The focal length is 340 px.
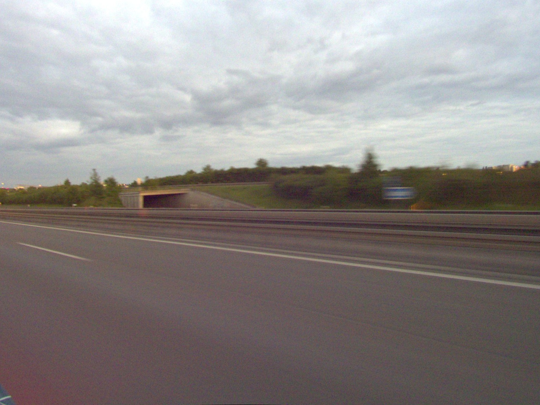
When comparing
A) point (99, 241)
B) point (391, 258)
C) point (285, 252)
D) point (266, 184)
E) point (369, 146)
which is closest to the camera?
point (391, 258)

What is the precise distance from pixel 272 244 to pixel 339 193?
44115mm

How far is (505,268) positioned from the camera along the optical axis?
7603 mm

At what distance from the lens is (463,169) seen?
47.0 meters

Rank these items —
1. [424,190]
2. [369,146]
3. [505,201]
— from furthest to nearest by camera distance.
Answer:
[369,146] > [424,190] > [505,201]

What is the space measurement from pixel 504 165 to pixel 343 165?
130 feet

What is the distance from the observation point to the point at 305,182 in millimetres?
63632

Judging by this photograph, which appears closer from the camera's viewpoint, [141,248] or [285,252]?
[285,252]

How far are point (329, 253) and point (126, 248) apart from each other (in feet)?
22.7

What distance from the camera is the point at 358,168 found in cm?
5727

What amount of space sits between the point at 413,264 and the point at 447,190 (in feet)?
134

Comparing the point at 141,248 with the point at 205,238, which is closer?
the point at 141,248

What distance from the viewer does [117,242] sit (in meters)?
13.2

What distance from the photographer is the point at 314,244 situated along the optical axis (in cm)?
1187

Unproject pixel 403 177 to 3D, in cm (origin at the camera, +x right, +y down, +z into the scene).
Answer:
(1881, -340, 4931)

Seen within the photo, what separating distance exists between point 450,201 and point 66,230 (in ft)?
141

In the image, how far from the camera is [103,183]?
76.5 metres

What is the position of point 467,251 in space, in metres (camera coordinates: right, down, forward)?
(5.43, 1.32, 9.78)

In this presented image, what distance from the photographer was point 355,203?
5479 cm

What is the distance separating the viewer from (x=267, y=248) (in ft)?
36.9

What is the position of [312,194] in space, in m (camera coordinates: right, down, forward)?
(7.25, -1.41, 59.09)

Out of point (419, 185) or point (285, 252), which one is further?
point (419, 185)

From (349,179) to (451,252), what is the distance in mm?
49420
